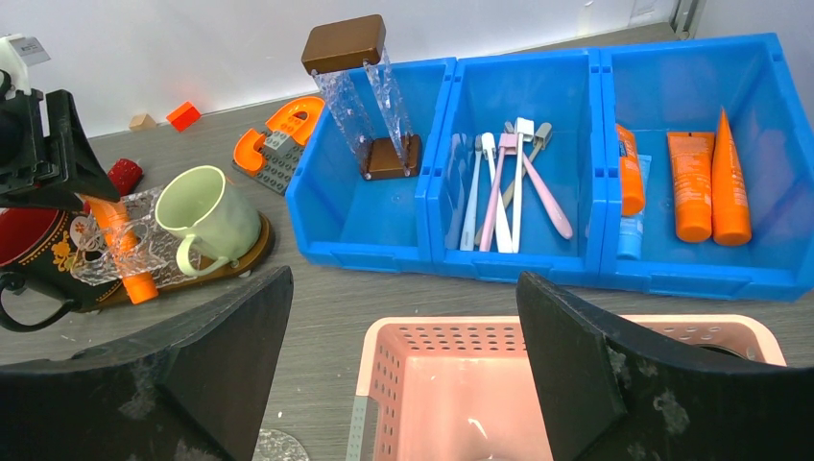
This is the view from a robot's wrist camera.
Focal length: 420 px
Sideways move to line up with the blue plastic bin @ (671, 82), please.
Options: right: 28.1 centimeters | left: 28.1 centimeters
right: 28.1 centimeters
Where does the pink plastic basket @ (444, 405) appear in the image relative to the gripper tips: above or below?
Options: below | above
below
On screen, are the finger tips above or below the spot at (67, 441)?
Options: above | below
above
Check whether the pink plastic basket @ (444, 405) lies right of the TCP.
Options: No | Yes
Yes
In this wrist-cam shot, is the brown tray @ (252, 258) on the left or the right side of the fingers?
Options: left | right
left
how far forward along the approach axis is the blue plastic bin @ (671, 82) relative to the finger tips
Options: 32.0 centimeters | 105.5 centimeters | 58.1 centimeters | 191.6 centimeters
32.0 centimeters
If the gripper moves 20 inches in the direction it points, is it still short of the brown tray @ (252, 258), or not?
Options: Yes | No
No
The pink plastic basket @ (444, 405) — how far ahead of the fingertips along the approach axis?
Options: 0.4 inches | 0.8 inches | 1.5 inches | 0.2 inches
1.5 inches
